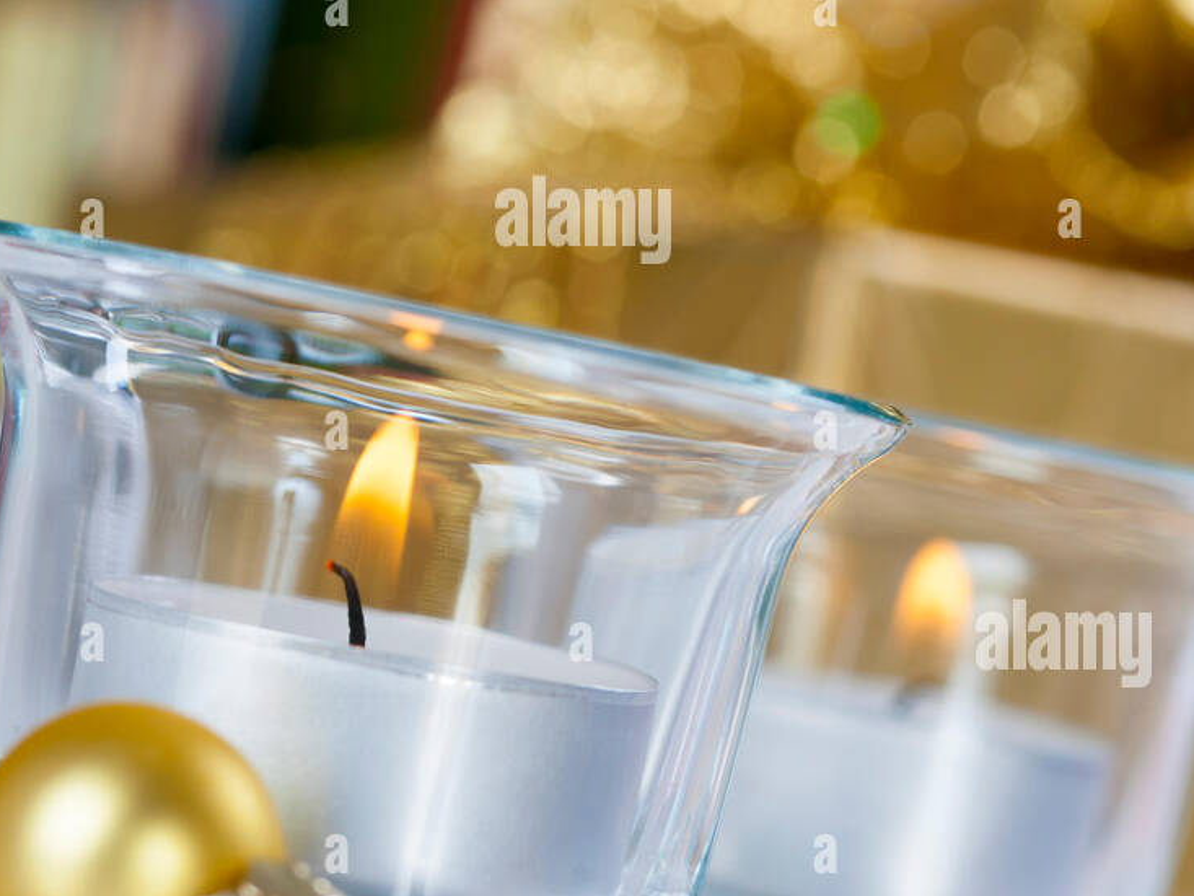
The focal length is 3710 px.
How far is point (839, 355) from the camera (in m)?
0.392
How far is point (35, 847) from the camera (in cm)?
24.3
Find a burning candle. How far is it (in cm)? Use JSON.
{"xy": [395, 720], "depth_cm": 24.5}
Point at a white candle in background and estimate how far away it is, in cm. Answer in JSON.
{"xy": [911, 782], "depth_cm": 29.7}
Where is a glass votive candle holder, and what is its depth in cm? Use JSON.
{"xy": [399, 608], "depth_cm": 24.7}
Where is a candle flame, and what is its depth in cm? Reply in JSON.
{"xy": [378, 507], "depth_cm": 24.6}
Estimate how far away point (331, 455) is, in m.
0.247
